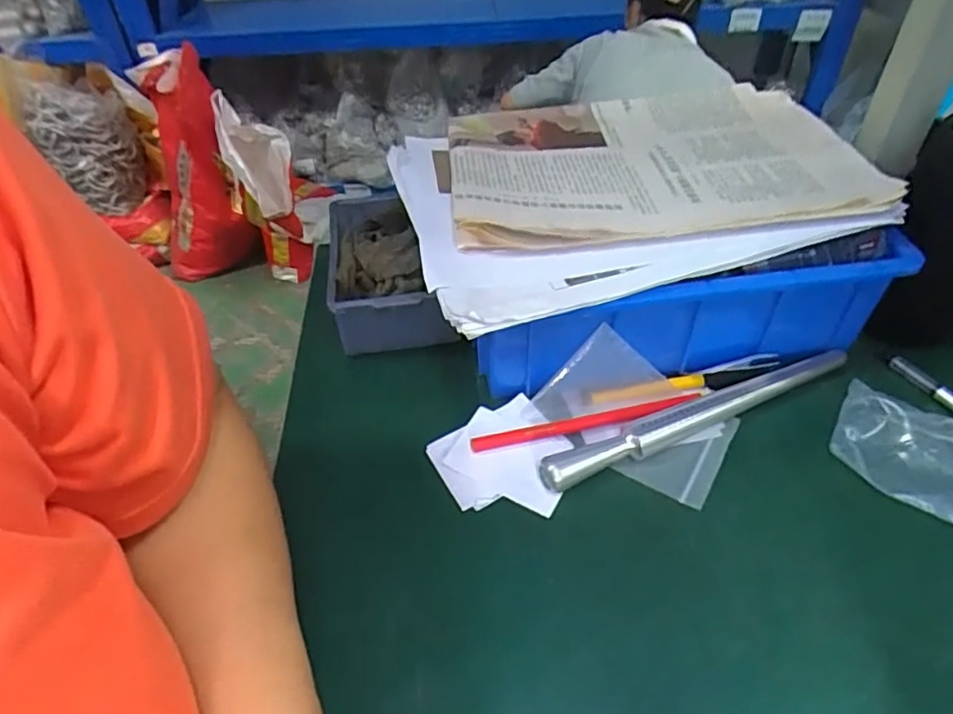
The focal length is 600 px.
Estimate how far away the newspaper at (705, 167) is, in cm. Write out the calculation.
Opposite edges: (453, 233), (905, 184)
True size ≈ 33.8 cm
Apparent size = √((905 − 453)² + (233 − 184)²) = 455 px
Depth = focal length × true size ÷ apparent size = 600 × 33.8 ÷ 455 = 44.6 cm
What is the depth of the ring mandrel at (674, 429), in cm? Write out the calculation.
Opposite edges: (541, 480), (846, 357)
True size ≈ 21.4 cm
Apparent size = √((846 − 541)² + (480 − 357)²) = 329 px
Depth = focal length × true size ÷ apparent size = 600 × 21.4 ÷ 329 = 39.0 cm
